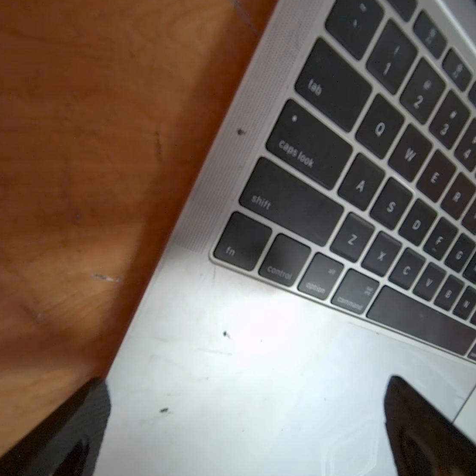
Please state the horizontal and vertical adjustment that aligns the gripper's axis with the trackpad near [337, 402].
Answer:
Right 4.8 centimeters / down 4.9 centimeters.
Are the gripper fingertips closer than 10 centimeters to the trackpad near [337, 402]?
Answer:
Yes.
